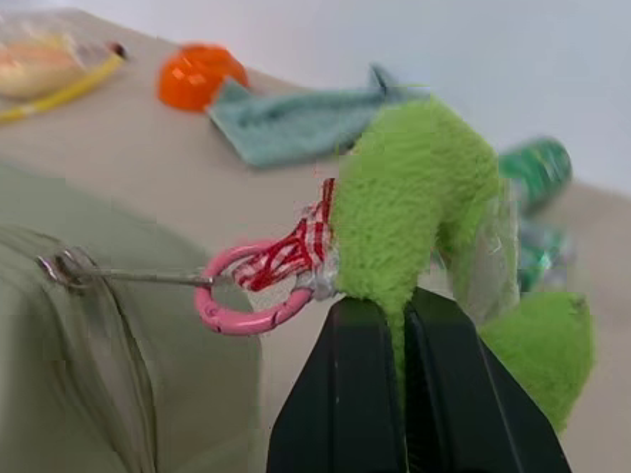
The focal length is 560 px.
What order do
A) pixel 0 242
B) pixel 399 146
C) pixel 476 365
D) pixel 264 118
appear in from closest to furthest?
pixel 476 365
pixel 399 146
pixel 0 242
pixel 264 118

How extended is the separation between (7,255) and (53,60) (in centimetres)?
54.4

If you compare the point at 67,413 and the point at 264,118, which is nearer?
the point at 67,413

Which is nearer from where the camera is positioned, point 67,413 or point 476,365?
point 476,365

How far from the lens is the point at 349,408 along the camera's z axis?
66 mm

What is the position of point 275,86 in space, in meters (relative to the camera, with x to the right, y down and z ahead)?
(-0.050, -0.189, 0.712)

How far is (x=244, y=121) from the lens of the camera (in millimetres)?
576

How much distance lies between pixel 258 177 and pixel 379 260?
1.361 ft

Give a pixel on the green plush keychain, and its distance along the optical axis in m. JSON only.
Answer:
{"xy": [418, 211], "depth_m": 0.098}

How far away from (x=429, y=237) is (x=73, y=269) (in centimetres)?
8.7

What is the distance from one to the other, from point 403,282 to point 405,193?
0.055 feet

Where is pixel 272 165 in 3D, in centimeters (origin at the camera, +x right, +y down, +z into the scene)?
(-3.9, -6.4, 51.7)

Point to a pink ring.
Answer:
(247, 302)

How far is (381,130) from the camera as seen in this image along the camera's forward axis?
107 millimetres

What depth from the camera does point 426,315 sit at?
8.3 cm

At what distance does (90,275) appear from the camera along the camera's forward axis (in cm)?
13.7

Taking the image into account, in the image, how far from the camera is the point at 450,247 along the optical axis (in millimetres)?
112

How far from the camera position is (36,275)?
0.428 ft

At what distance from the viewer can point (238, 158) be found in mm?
528
